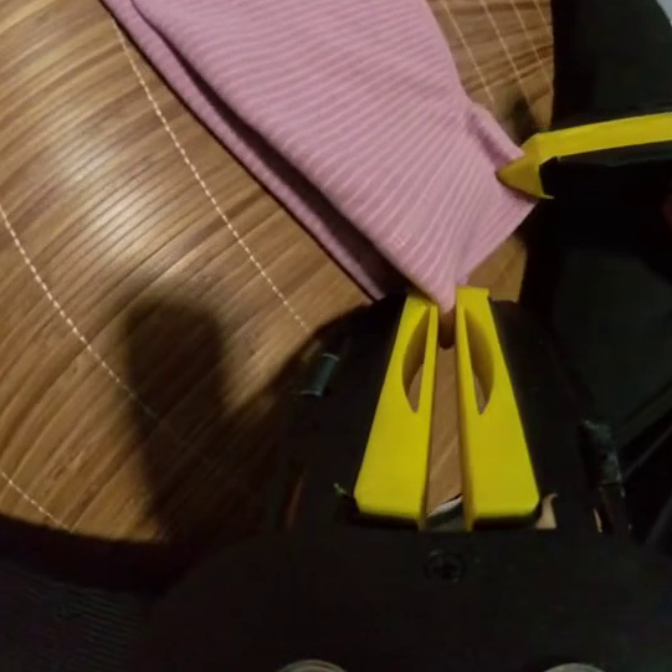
Query: Estimate the distance from the camera to the surface at (490, 104). In centimeters, please.
Result: Around 19.3 cm
Query: Is the surface at (155, 463) more than 8.3 cm from where the picture was taken?
Result: Yep
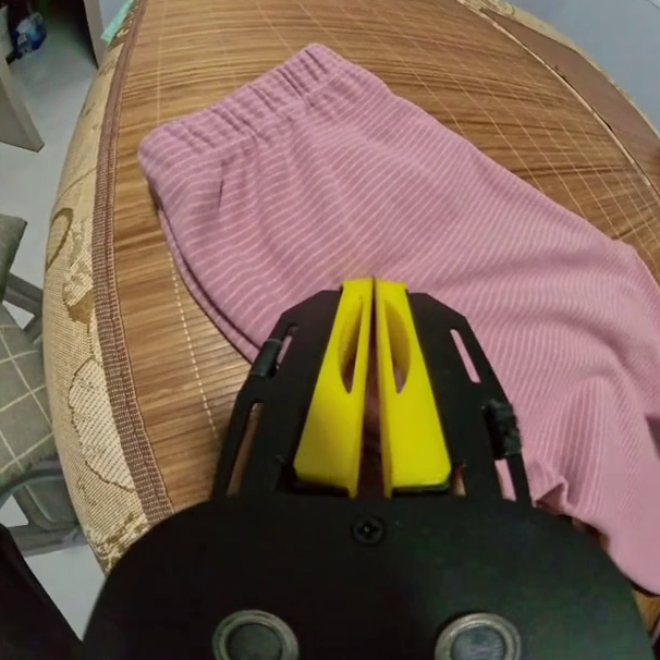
Query: Estimate the distance from the camera to the surface at (449, 74). In centimeters, please.
Result: Around 27.7 cm
Query: Is the surface at (266, 253) more than 10 cm from where the picture was taken?
Result: Yep
